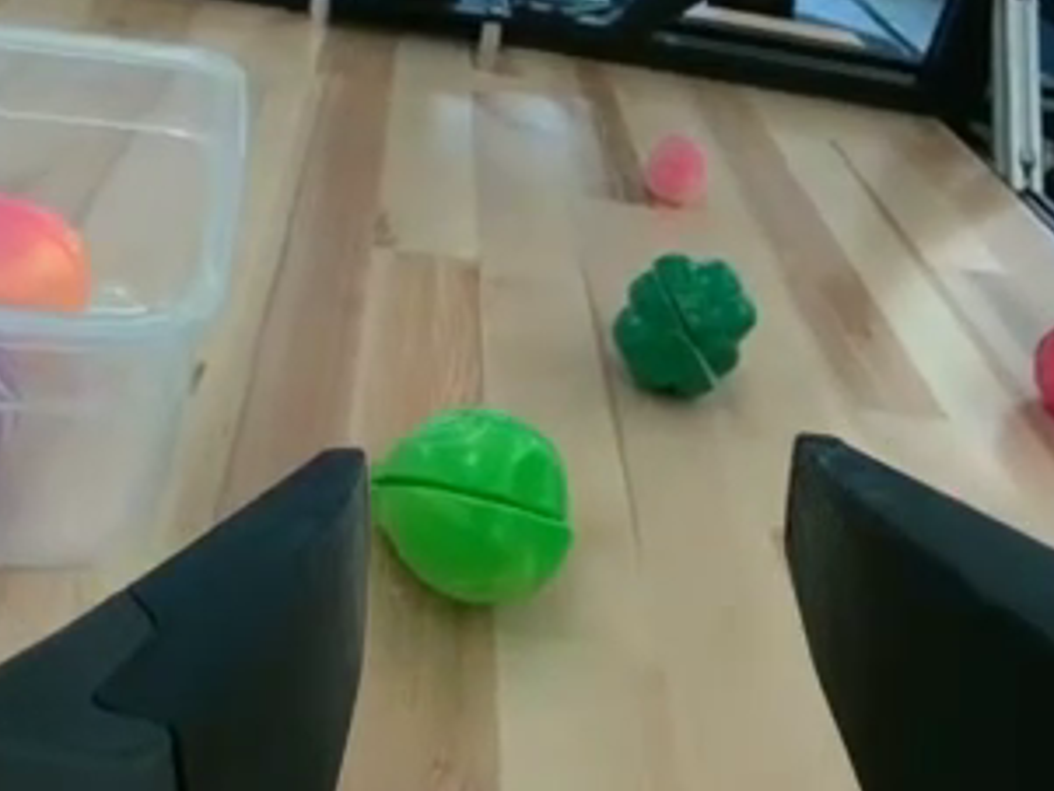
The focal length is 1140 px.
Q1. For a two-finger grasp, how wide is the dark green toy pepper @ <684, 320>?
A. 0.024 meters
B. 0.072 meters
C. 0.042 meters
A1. C

